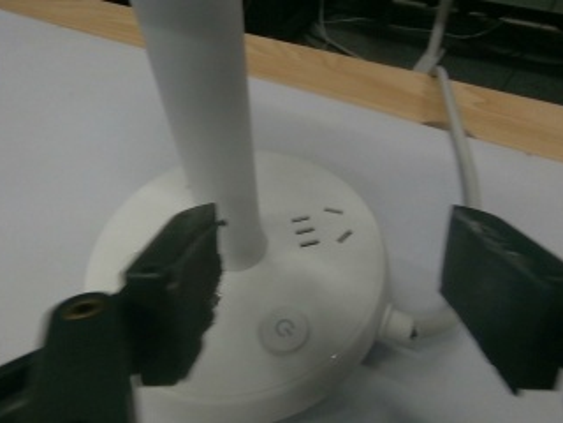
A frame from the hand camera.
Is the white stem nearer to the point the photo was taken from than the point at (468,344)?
yep
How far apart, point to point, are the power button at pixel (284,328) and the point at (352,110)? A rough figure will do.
7 in
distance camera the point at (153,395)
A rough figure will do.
5 in
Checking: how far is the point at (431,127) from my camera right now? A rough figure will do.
10 in
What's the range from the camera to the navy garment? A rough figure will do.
navy garment not found
